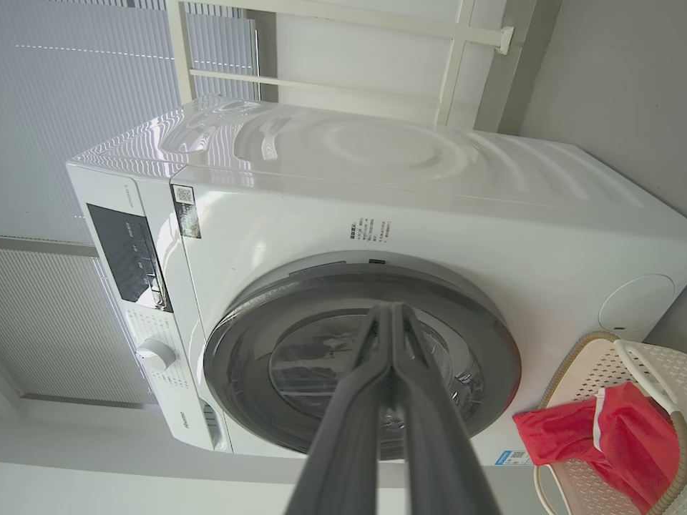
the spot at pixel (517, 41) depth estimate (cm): 94.0
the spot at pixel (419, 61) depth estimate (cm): 105.6
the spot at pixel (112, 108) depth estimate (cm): 120.7
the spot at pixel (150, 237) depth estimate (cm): 45.7
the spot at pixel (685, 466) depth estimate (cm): 27.6
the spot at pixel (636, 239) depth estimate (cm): 38.0
